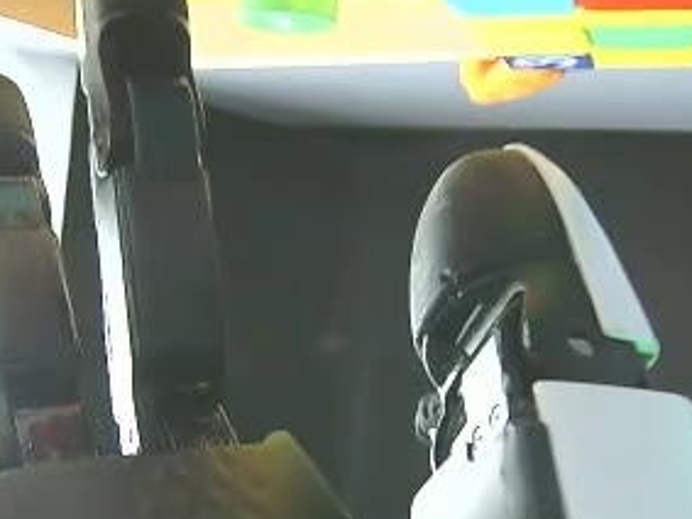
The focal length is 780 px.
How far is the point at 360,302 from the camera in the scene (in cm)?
78.8

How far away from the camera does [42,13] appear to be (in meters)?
0.292

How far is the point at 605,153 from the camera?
767 millimetres

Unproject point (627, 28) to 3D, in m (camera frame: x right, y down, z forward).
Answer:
(0.073, -0.060, 0.229)

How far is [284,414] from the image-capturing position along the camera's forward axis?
794mm

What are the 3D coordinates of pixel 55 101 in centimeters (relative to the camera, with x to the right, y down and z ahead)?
(-19.6, -10.7, 51.9)

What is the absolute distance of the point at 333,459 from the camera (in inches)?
31.06

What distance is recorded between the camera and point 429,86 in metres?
0.552

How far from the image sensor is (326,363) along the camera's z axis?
79.0 centimetres

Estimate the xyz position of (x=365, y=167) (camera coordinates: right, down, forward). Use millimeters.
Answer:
(16, -86, 780)

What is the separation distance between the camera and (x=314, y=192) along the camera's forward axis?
0.788 metres

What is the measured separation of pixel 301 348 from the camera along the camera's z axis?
2.598 ft
